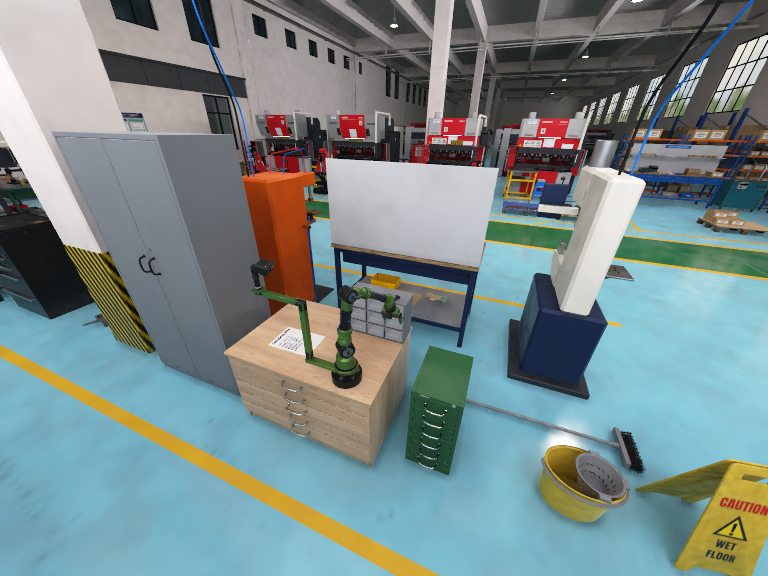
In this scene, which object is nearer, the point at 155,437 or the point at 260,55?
the point at 155,437

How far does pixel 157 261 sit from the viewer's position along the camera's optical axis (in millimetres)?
1804

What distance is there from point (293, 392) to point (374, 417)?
0.50 meters

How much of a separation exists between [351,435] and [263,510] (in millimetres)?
604

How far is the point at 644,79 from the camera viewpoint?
2453.6 cm

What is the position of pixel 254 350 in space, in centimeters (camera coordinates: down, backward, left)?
(39.0, -178.0, 80.9)

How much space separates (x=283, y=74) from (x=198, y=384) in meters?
17.86

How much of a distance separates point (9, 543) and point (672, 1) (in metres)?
24.80

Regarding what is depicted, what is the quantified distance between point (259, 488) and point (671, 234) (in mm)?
8473

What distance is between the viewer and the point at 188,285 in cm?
179.2

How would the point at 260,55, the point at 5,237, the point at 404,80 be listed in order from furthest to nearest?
the point at 404,80, the point at 260,55, the point at 5,237

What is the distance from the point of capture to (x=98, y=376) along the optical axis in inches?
93.57

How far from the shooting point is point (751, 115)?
1243.3 centimetres

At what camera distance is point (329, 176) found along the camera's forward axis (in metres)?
2.48

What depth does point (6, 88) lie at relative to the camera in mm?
1683

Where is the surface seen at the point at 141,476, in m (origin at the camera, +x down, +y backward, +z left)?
(1.128, -1.705, 1.451)

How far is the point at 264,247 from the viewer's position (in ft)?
9.05

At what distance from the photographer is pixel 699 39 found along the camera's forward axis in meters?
17.15

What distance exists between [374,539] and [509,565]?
66.5cm

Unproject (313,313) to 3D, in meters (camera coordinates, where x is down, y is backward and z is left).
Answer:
(0.192, -2.148, 0.531)

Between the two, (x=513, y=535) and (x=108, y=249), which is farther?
(x=108, y=249)

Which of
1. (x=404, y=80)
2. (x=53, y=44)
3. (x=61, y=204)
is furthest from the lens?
(x=404, y=80)

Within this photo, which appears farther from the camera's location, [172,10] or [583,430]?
[172,10]
